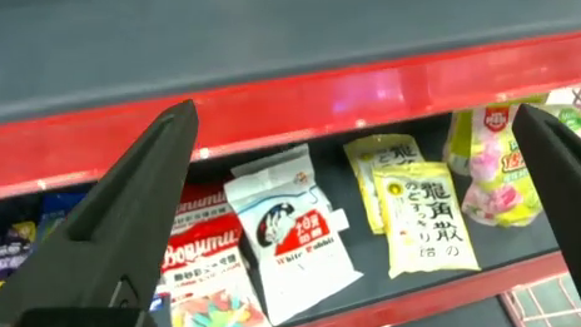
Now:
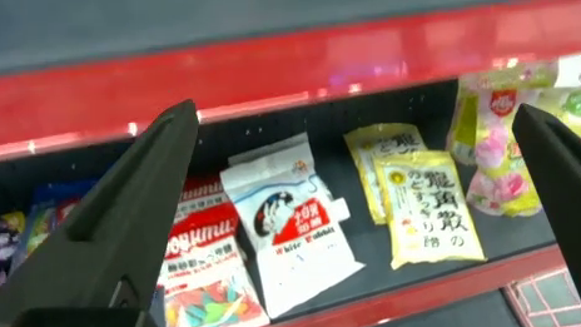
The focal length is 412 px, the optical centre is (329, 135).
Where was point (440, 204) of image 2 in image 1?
[436, 215]
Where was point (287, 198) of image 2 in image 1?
[288, 209]
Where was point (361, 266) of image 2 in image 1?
[359, 275]
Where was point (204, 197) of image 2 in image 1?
[208, 207]
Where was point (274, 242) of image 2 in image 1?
[276, 252]
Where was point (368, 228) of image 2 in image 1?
[367, 238]
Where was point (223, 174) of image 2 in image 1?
[227, 186]
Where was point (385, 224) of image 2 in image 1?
[383, 234]
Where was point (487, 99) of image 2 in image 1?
[481, 115]
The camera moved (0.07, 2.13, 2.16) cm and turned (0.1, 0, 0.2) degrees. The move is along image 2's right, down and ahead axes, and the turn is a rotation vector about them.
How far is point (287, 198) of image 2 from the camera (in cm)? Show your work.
In image 1: (288, 209)
Lens distortion: small
With the camera's turn undone = (288, 209) rotated by (-0.1, 0, -0.2) degrees = (288, 210)
Parallax in y = 210 - 198 = 12 px
Pixels from centre = 210 - 135 = 75 px
Depth = (focal length * move down - pixels from centre * move ahead) / parallax = (412 * 2.13 - 75 * 2.16) / 12 = (877.56 - 162) / 12 = 715.56 / 12 = 59.6 cm
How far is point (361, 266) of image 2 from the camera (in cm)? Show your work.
In image 1: (359, 275)
Lens distortion: small
With the camera's turn undone = (359, 275) rotated by (-0.1, 0, -0.2) degrees = (360, 276)
Parallax in y = 276 - 266 = 10 px
Pixels from centre = 276 - 135 = 141 px
Depth = (focal length * move down - pixels from centre * move ahead) / parallax = (412 * 2.13 - 141 * 2.16) / 10 = (877.56 - 304.56) / 10 = 573 / 10 = 57.3 cm
